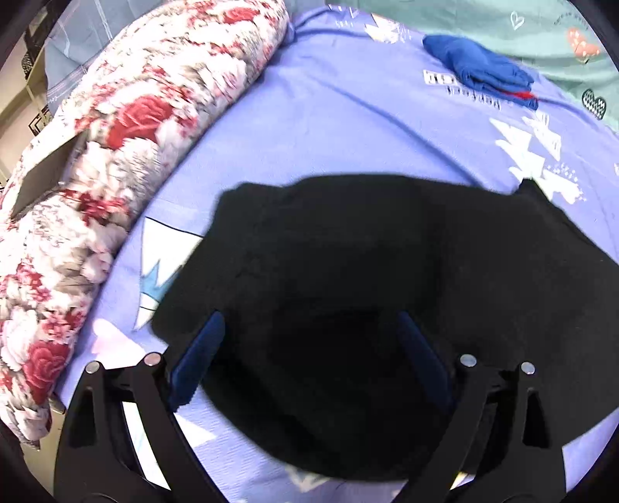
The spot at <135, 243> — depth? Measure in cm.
18.6 cm
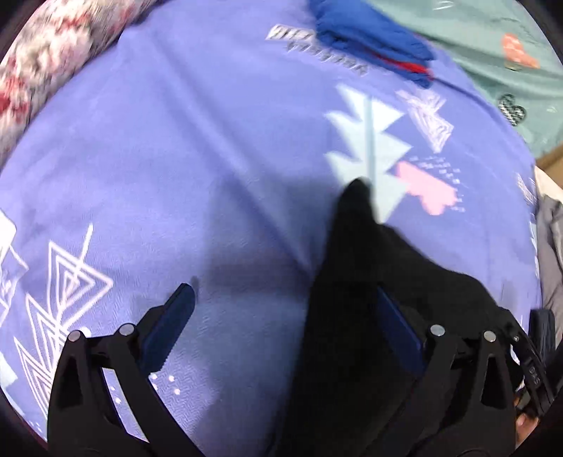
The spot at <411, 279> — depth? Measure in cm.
12.1 cm
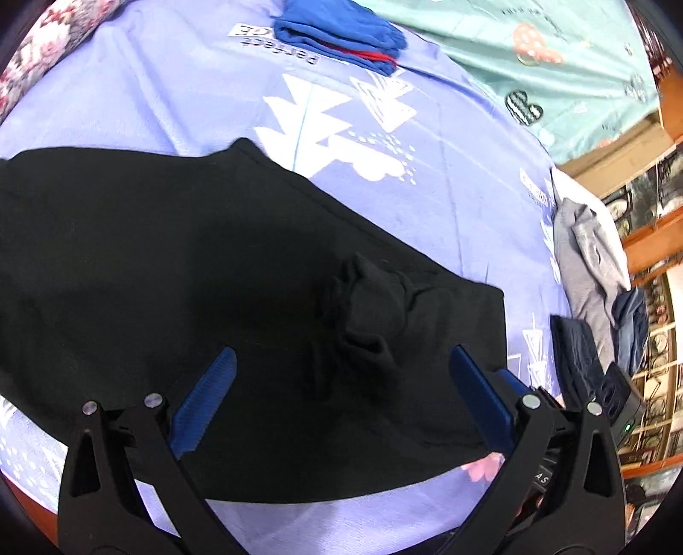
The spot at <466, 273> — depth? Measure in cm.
27.6 cm
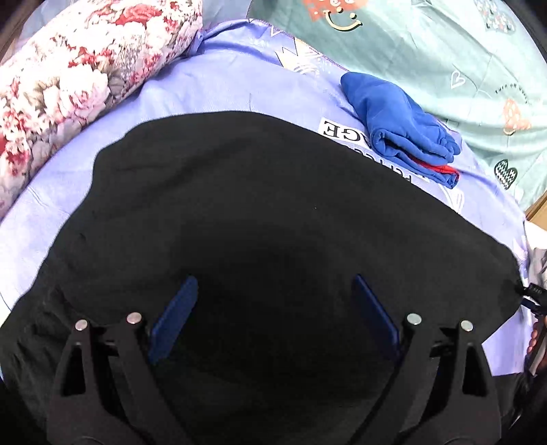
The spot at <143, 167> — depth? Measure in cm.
13.1 cm
